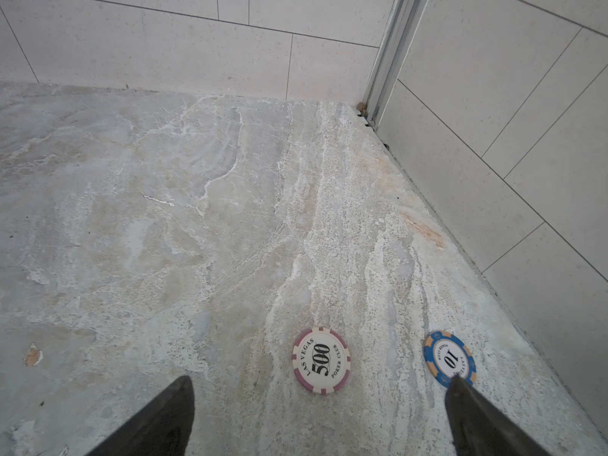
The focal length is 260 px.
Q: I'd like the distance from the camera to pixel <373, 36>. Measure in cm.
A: roughly 41.1 centimetres
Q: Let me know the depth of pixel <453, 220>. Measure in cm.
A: roughly 28.4 centimetres
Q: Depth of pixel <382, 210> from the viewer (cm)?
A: roughly 29.3 centimetres
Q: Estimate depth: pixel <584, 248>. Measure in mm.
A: roughly 192 millimetres
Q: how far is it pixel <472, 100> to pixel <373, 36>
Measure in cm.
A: roughly 22.4 centimetres
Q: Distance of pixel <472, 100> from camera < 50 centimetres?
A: yes
